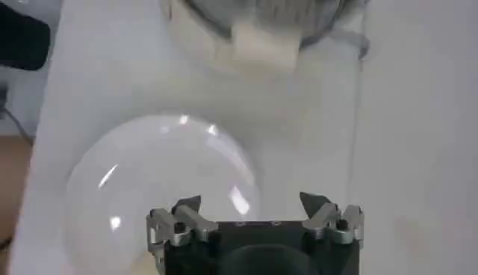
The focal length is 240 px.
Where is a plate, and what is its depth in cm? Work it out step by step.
Pixel: (149, 179)
Edges: (66, 220), (243, 150)
Size in the image = sqrt((243 - 66)^2 + (220 - 150)^2) = 190 px
Real size ≈ 29.7 cm
Depth = focal length * real size / size in the image = 240 * 29.7 / 190 = 37.5 cm
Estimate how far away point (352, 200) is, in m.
0.519
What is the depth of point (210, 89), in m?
0.455
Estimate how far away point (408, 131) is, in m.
0.510
